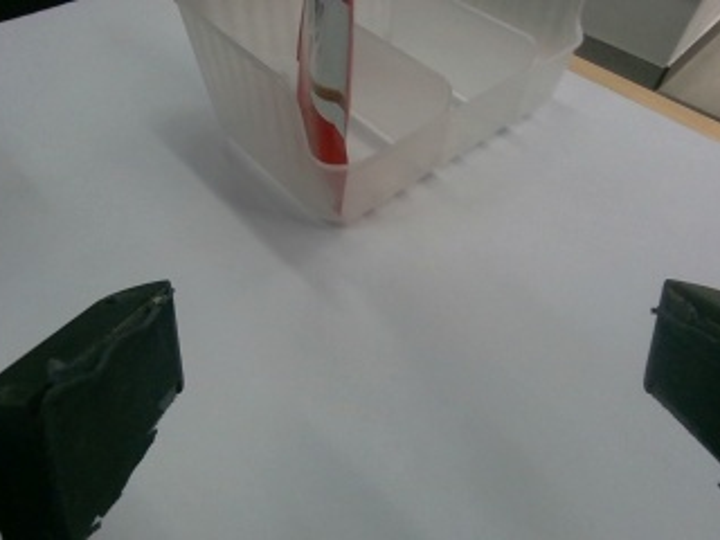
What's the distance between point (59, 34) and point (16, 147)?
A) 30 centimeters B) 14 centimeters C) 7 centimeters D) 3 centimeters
B)
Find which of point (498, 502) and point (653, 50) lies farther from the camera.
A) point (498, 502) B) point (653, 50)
B)
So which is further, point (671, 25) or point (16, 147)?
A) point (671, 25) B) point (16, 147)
A)
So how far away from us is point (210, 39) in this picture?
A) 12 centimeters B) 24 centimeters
B)
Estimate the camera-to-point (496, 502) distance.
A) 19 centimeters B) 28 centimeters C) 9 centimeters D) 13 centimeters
A)
